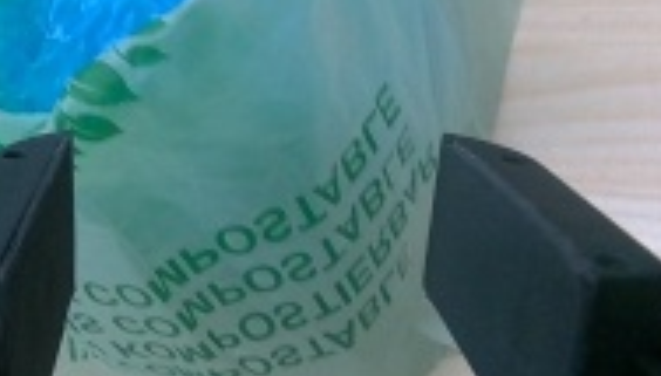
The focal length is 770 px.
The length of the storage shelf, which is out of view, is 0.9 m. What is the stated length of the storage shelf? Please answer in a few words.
0.9 m
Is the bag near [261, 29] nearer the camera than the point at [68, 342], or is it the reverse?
The bag near [261, 29].
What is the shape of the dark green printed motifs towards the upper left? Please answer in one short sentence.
The motifs are shaped like pointed leaves.
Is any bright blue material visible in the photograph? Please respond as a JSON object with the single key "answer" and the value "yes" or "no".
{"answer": "yes"}
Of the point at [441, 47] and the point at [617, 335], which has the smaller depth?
The point at [617, 335].
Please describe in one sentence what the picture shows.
The picture shows a pale green, translucent compostable bag with dark green lettering between two black gripper fingers, with bright blue crinkled material at the upper left and a light wood-grain surface at the right.
